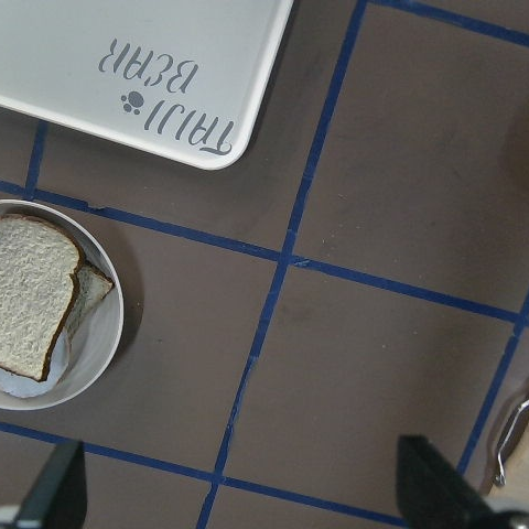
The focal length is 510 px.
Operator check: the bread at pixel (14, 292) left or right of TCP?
Looks like left.
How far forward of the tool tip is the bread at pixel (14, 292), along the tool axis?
About 29.9cm.
